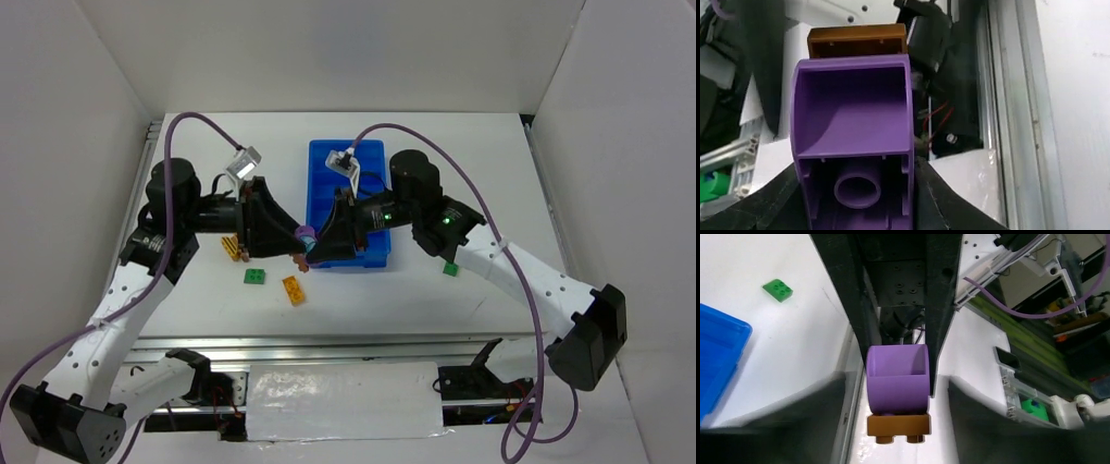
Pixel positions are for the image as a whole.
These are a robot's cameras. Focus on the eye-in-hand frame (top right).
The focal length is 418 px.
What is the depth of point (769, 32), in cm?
12.4
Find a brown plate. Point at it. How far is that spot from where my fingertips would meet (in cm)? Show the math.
Where the fingertips would meet: at (863, 164), depth ≈ 14.9 cm
Brown plate: at (857, 39), depth ≈ 13.0 cm
Forward = object depth − fingertip depth = 13.0 − 14.9 = -1.9 cm
Right of the fingertips ≈ -0.1 cm
Down from the fingertips ≈ -4.1 cm
Distance = √(forward² + right² + down²) = √((-1.9)² + (-0.1)² + (-4.1)²) = 4.5 cm
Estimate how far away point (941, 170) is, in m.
0.52
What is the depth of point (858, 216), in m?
0.13
